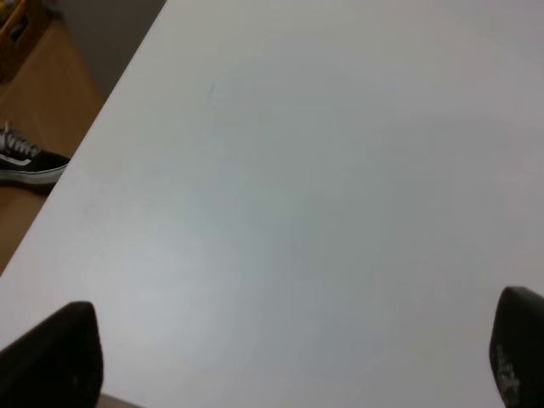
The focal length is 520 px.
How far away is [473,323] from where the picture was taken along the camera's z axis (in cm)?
35.5

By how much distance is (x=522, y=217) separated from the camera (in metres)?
0.396

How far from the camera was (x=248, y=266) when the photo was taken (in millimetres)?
368

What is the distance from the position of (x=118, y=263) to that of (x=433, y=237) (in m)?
0.229

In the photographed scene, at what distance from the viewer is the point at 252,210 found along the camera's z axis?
1.275ft

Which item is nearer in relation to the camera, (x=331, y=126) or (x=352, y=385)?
(x=352, y=385)

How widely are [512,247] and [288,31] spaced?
0.872 feet

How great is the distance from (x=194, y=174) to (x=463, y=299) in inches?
8.53

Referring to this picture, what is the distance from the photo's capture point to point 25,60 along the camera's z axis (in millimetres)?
1402

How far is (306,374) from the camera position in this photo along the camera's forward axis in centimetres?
33.5

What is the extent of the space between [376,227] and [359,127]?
0.091 metres

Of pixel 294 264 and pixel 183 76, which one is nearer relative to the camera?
pixel 294 264

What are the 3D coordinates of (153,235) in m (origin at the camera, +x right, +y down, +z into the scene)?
(-0.085, 0.025, 0.375)

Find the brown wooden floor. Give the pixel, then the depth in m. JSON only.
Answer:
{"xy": [59, 102], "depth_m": 1.339}

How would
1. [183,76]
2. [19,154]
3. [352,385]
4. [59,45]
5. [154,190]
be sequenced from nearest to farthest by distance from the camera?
[352,385] → [154,190] → [183,76] → [19,154] → [59,45]

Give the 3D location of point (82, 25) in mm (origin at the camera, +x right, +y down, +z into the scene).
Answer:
(-350, -326, 968)

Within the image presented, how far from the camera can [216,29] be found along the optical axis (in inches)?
18.66

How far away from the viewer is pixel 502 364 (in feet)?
0.354

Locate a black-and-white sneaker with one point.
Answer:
[25,162]
